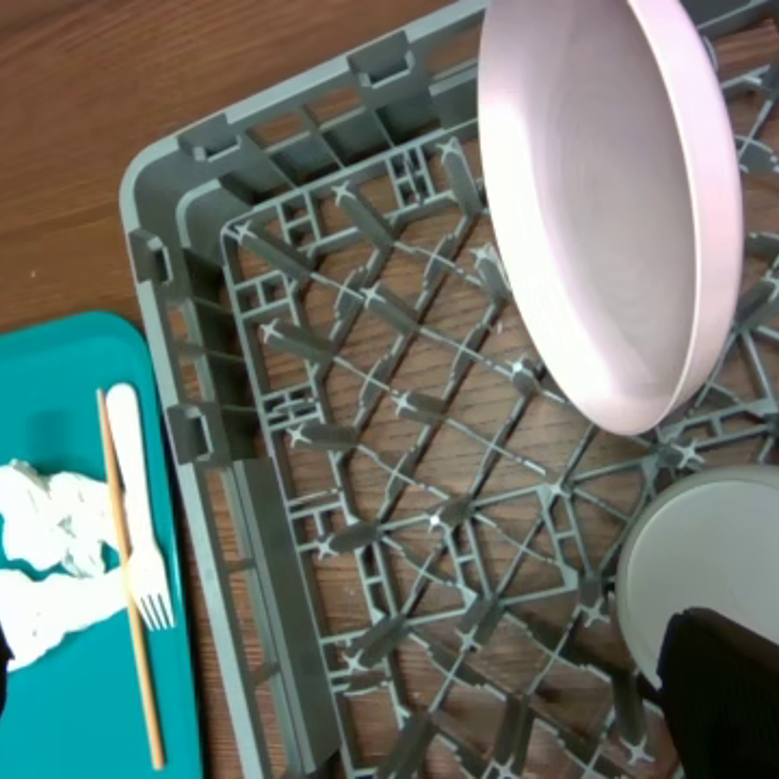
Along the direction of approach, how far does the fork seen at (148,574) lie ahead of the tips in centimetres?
27.7 cm

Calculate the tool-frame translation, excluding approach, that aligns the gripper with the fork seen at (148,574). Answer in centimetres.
left by 11.6 cm, down by 21.7 cm

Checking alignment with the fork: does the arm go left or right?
left

